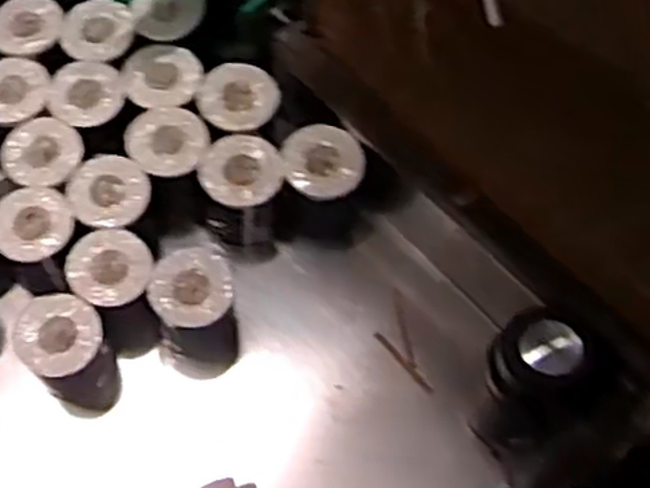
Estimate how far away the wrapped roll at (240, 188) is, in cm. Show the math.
Edge pixels: (246, 134), (246, 257)
Actual size ≈ 15.6 cm
Size in the image = 257 - 134 = 123 px
Focal length ≈ 890 px
Distance = focal length * actual size / size in the image = 890 * 15.6 / 123 = 112.9 cm
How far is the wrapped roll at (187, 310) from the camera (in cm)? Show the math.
Edge pixels: (197, 244), (197, 375)
Actual size ≈ 16.0 cm
Size in the image = 375 - 244 = 131 px
Distance = focal length * actual size / size in the image = 890 * 16.0 / 131 = 108.7 cm
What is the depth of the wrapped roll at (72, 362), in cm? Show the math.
Edge pixels: (25, 303), (118, 400)
Actual size ≈ 15.9 cm
Size in the image = sqrt((118 - 25)^2 + (400 - 303)^2) = 134 px
Distance = focal length * actual size / size in the image = 890 * 15.9 / 134 = 105.6 cm
